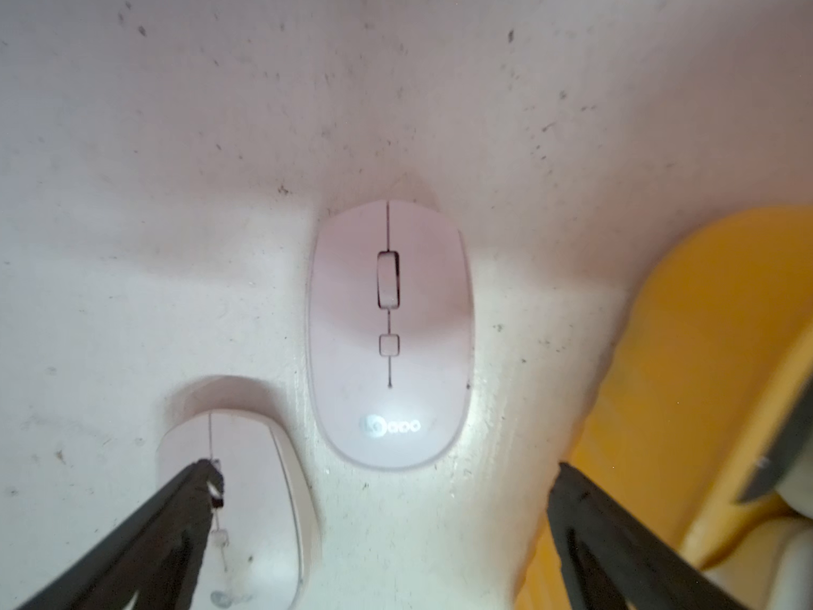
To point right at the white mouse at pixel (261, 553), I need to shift 1.8 inches to the left and 2.5 inches down.
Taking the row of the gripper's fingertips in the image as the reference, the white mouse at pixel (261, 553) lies below it.
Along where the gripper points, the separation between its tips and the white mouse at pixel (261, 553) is 0.7 inches.
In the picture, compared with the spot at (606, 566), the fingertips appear higher.
